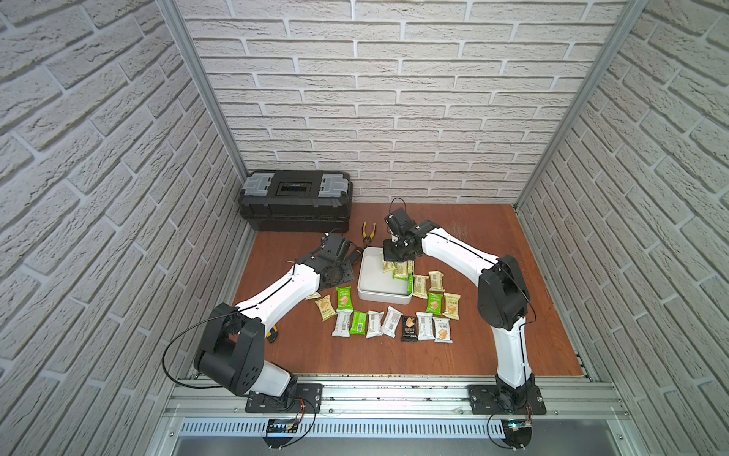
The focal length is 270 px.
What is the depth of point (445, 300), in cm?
93.9
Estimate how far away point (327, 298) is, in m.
0.932
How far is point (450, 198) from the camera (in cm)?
125.4
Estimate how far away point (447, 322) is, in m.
0.887
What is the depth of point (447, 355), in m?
0.835
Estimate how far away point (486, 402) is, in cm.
74.7
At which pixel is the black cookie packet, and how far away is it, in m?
(409, 324), 0.874 m
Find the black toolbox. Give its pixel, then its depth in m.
(308, 201), 1.007 m
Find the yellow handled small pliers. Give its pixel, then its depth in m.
(366, 242), 1.092 m
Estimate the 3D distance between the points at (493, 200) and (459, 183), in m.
0.200
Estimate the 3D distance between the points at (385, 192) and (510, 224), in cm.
55.2
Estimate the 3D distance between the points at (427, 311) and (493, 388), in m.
0.274
